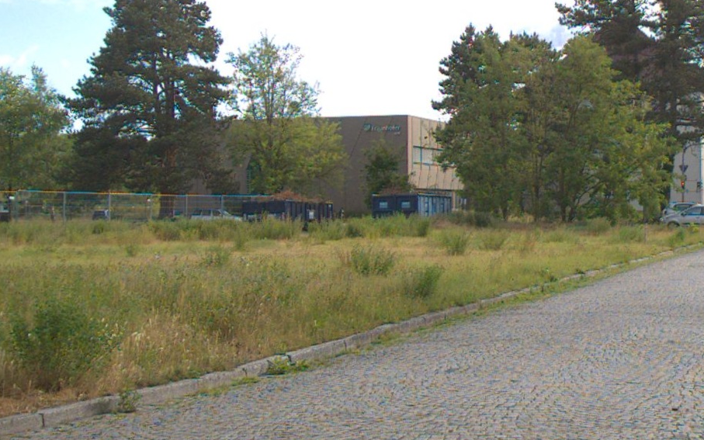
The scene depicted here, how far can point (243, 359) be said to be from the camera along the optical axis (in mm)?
12798

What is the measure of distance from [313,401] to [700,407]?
3.14 metres

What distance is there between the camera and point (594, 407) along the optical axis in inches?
380

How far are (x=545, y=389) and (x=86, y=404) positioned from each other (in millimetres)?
3740

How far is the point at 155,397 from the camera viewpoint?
36.0 feet

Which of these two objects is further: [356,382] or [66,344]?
[356,382]

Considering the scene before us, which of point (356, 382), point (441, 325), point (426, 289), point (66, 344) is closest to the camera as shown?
point (66, 344)

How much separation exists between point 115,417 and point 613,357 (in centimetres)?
524

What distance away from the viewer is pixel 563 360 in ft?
41.8

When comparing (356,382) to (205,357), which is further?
(205,357)

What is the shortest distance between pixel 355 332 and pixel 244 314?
189 centimetres

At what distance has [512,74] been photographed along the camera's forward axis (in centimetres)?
6691

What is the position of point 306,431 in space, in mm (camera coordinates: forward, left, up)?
(8819, 313, -1403)

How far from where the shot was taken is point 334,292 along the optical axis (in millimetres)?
18010

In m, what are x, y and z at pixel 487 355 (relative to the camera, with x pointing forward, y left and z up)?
(13.33, -1.44, -1.38)

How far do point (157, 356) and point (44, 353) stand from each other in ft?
3.34

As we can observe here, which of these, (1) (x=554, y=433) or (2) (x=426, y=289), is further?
(2) (x=426, y=289)

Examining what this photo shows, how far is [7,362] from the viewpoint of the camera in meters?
11.2

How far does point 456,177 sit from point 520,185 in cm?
595

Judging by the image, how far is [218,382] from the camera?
39.1 ft

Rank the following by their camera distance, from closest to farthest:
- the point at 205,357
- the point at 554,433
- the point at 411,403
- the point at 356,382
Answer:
the point at 554,433, the point at 411,403, the point at 356,382, the point at 205,357

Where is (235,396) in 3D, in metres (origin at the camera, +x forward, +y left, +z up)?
(10.96, 0.99, -1.45)

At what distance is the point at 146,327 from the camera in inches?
502
